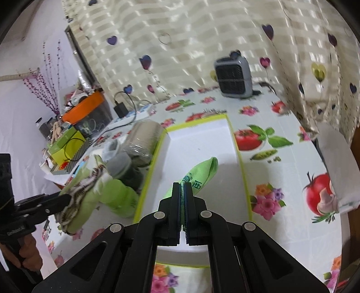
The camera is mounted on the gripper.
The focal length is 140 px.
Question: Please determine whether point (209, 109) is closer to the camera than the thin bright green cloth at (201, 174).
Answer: Nope

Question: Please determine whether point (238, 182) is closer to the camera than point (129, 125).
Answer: Yep

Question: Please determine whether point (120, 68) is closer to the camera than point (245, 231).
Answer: Nope

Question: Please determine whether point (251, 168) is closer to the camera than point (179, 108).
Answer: Yep

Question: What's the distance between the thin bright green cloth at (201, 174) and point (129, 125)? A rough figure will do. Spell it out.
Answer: Fifty-one centimetres

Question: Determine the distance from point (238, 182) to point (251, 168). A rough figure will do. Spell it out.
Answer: Four centimetres

